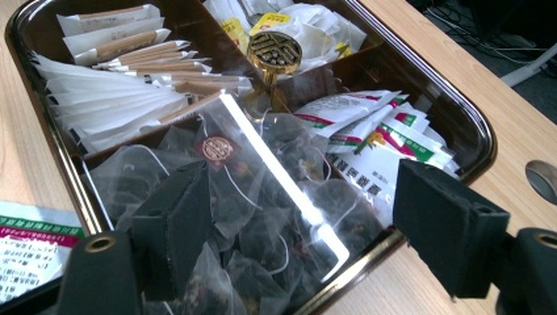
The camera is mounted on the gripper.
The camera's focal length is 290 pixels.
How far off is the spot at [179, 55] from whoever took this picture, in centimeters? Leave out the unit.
21.5
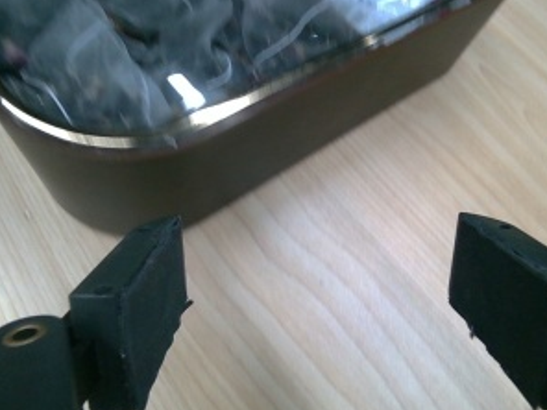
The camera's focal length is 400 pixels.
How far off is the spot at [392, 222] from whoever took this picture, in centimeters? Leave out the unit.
18.9
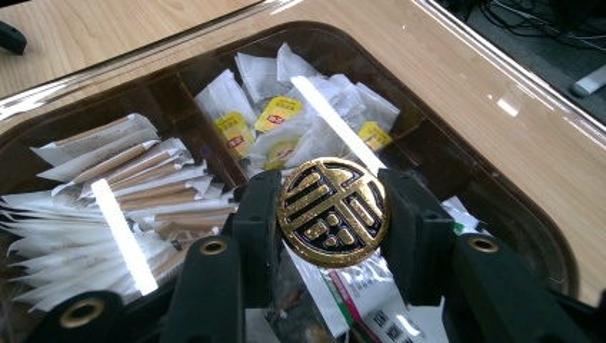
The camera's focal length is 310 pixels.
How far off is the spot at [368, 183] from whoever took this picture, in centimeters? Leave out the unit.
9.2
